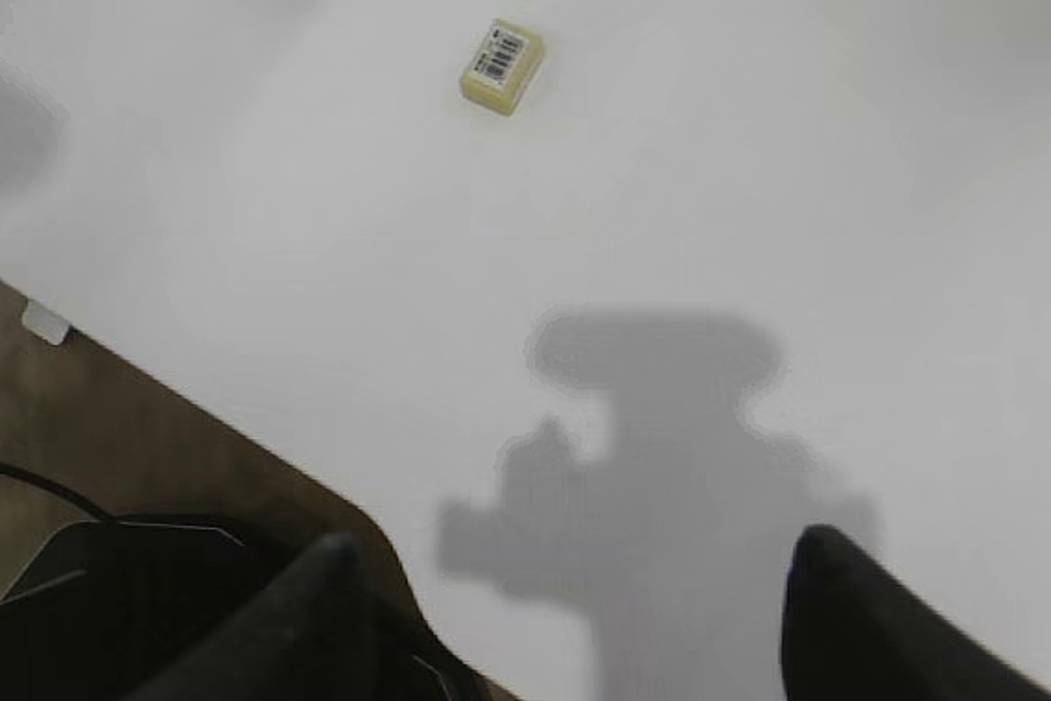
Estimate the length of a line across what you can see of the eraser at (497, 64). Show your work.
Actual size ≈ 2.3 cm
Endpoints: (475, 52), (529, 81)
Apparent size = √((529 − 475)² + (81 − 52)²) = 61 px
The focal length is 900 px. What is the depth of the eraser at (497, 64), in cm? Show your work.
Distance = focal length × actual size / apparent size = 900 × 2.3 / 61 = 33.9 cm
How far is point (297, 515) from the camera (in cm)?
100.2
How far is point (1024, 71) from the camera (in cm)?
36.2
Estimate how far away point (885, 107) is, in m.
0.36
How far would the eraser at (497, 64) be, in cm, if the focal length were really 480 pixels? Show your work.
Distance = focal length × actual size / apparent size = 480 × 2.3 / 61 = 18.1 cm
